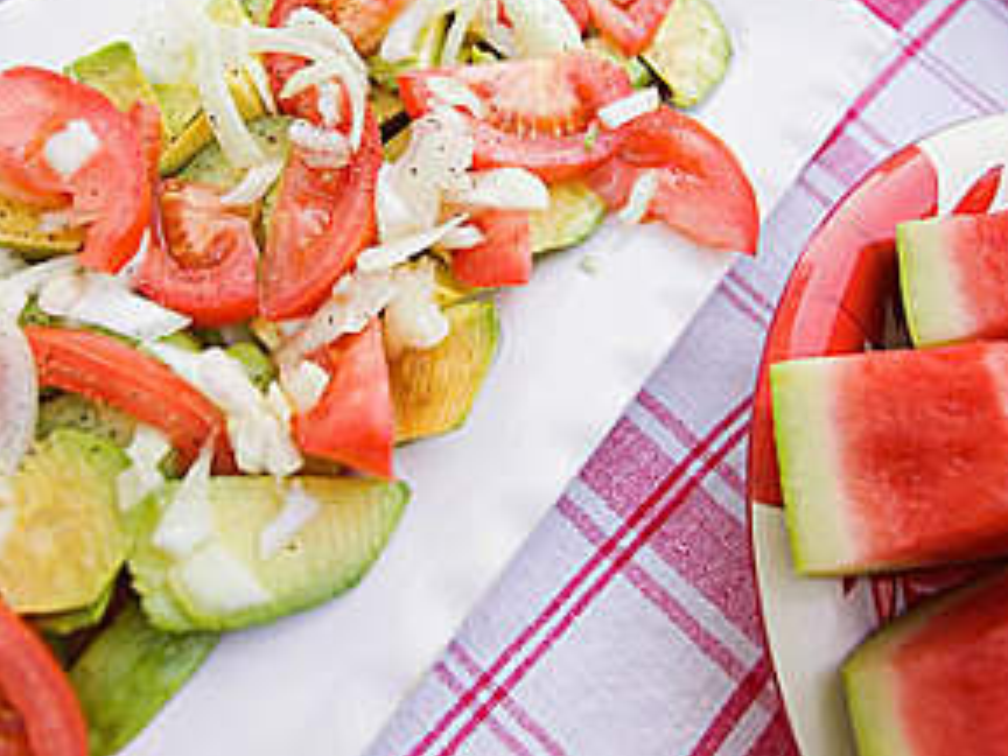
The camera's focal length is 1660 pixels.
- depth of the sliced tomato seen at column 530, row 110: 497 mm
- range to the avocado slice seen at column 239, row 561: 396 mm
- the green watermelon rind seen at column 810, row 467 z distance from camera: 421 mm
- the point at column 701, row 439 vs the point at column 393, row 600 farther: The point at column 701, row 439
